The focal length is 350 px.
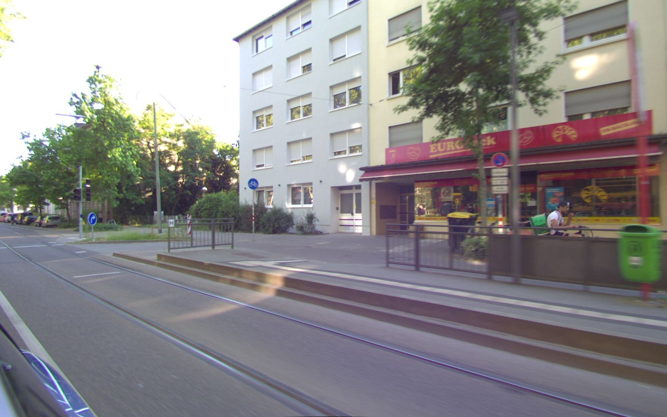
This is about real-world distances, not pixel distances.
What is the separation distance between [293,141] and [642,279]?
20.0 m

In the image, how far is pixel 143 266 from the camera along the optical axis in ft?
31.8

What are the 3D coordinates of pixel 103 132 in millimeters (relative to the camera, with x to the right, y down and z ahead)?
(-20689, -6695, 31942)

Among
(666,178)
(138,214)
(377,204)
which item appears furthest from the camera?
(138,214)

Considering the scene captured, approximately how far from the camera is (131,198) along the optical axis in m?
40.0

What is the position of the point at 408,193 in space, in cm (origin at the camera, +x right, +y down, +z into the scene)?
(468, -77, 2041)

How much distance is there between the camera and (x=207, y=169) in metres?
50.3

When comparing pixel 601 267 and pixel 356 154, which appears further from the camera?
pixel 356 154

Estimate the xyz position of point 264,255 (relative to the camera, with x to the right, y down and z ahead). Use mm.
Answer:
(-1921, 1417, 10472)

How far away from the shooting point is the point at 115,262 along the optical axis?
35.2 feet

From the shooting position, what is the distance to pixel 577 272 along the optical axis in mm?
5456

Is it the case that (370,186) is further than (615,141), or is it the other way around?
(370,186)

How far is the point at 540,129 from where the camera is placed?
13.1 metres

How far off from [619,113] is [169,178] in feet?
137

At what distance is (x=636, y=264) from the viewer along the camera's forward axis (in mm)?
4943

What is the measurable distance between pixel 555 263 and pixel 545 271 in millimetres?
194

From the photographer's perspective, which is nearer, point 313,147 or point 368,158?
point 368,158

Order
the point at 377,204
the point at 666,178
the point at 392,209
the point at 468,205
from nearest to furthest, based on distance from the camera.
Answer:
the point at 666,178 < the point at 468,205 < the point at 377,204 < the point at 392,209

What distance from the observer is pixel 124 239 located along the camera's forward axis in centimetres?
1773

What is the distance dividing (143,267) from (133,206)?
38.8 m

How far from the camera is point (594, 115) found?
13.0 meters

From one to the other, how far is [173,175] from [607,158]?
43488 millimetres

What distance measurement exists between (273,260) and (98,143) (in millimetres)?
31065
